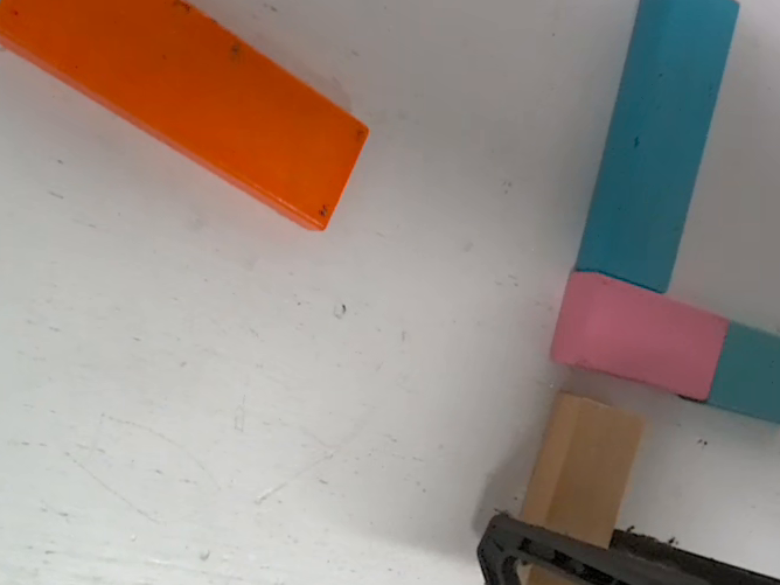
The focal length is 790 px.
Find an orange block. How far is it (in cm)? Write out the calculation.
Pixel: (86, 13)
Opposite edges: (146, 130), (212, 21)
Size in pixels = √((212 − 146)² + (130 − 21)²) = 127 px
True size ≈ 3.0 cm
Depth = focal length × true size ÷ size in pixels = 790 × 3.0 ÷ 127 = 18.7 cm
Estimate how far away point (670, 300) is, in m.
0.261
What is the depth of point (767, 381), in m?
0.288
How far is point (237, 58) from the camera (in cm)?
19.5
